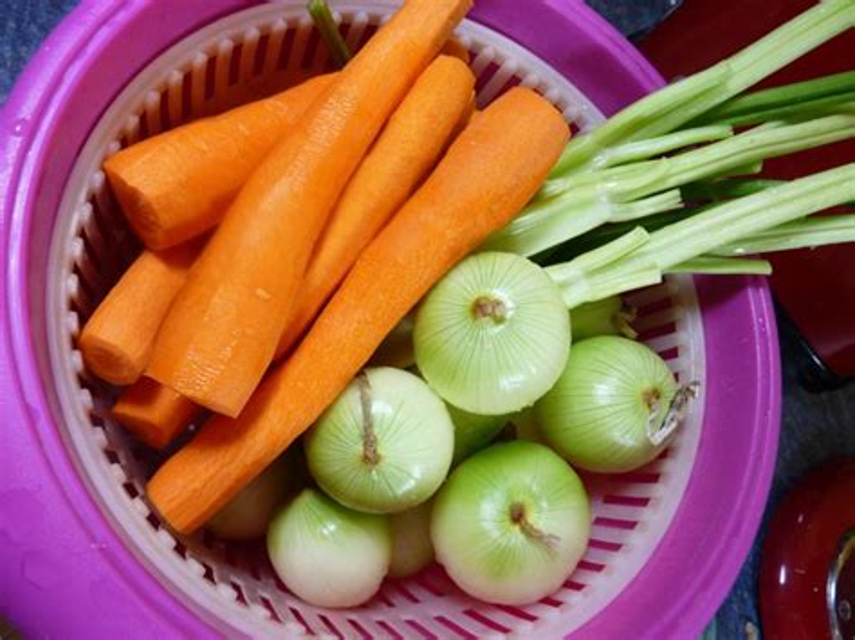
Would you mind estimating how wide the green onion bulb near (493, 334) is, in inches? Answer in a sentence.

The width of the green onion bulb near (493, 334) is 2.2 inches.

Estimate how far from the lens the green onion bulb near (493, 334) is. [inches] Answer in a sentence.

The green onion bulb near (493, 334) has a depth from the camera of 19.5 inches.

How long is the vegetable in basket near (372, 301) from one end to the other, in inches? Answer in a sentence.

At full length, the vegetable in basket near (372, 301) measures close to 7.8 inches.

